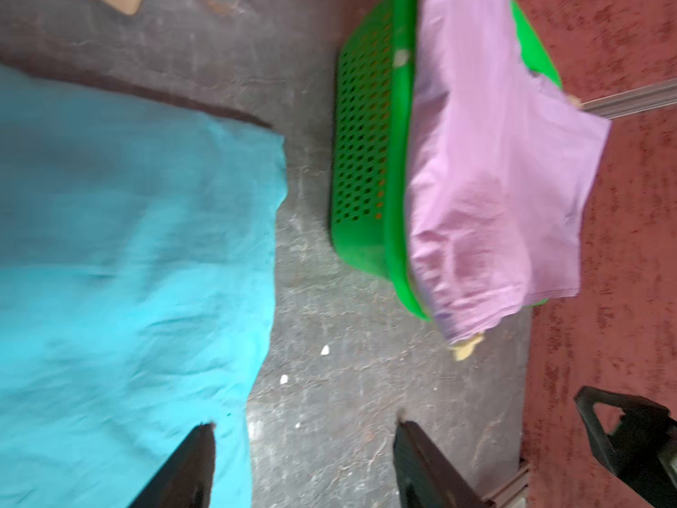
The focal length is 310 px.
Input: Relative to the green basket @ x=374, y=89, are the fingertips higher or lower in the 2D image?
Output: lower
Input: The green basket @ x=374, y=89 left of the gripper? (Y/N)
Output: N
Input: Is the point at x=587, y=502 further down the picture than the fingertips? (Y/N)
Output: Y
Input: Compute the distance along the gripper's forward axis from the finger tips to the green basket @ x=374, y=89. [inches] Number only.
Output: 7.5
